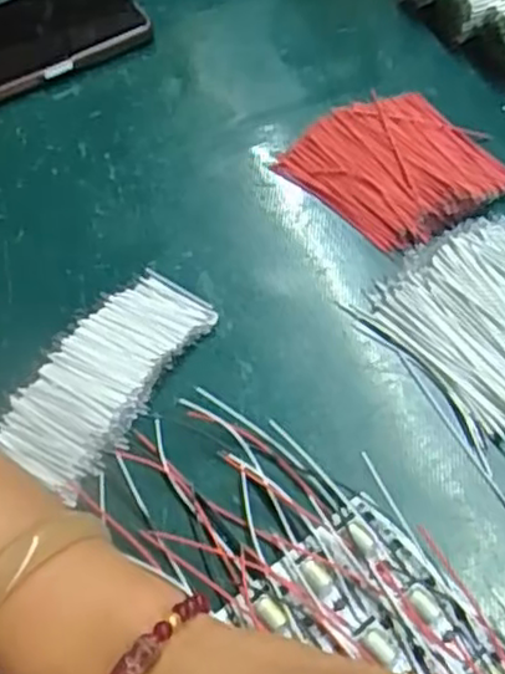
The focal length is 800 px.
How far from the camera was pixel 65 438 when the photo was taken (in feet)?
1.116

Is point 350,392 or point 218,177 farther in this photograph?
point 218,177

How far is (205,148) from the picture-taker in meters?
0.438

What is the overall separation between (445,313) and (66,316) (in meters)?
0.176

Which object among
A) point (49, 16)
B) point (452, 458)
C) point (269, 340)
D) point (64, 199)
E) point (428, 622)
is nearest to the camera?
point (428, 622)

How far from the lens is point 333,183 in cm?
41.3

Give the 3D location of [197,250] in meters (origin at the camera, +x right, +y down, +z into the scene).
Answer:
(-0.027, -0.043, 0.402)

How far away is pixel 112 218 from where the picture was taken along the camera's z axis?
41.7 cm

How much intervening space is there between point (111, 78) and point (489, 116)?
0.216 metres

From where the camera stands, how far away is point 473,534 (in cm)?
31.1

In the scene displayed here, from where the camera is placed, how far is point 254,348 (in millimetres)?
368

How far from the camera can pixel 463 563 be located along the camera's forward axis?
0.304 meters

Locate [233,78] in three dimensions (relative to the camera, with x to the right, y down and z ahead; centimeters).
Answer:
(-1.1, -14.9, 47.3)

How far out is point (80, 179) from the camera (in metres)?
0.431

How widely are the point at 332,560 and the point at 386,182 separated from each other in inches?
7.62

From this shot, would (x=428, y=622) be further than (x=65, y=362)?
No

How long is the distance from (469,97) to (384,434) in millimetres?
218

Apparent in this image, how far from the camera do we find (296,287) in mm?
384

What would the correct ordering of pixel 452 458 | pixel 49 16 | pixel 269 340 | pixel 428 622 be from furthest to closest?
pixel 49 16, pixel 269 340, pixel 452 458, pixel 428 622

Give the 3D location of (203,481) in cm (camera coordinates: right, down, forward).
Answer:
(-2.0, 6.0, 33.3)

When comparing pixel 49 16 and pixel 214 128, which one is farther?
pixel 49 16

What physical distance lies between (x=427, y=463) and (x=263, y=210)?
156 mm

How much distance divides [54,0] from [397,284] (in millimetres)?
403
